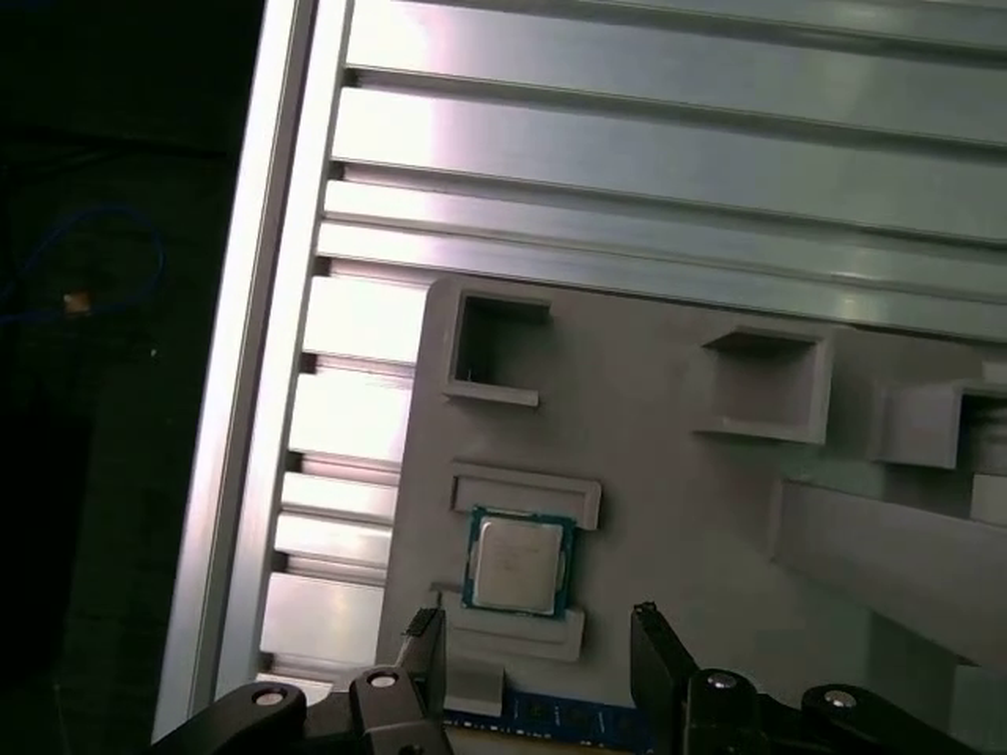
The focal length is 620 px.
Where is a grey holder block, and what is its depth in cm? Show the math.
Pixel: (477, 486)
Opposite edges: (452, 486), (599, 506)
Apparent span = sqrt((599 - 452)**2 + (506 - 486)**2) = 148 px
Actual span ~ 5.4 cm
Distance = focal length * actual span / apparent span = 620 * 5.4 / 148 = 22.6 cm
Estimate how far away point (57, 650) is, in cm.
111.2
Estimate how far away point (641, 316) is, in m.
0.243
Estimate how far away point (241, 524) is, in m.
0.249
